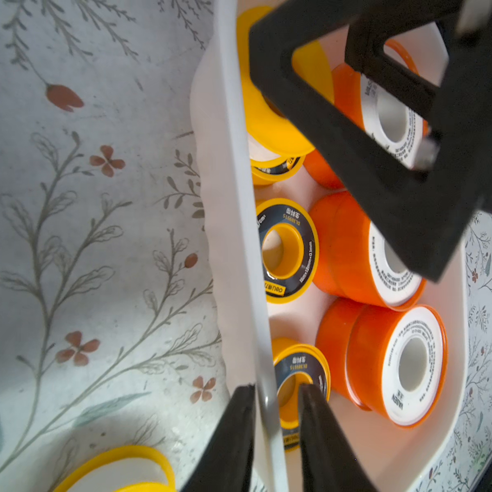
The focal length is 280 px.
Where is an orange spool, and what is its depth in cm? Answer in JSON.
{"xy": [362, 272], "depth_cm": 14.6}
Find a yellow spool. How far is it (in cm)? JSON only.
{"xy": [299, 359], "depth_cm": 15.4}
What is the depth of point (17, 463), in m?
0.100
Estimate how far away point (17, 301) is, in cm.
10.0
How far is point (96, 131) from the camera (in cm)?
11.3
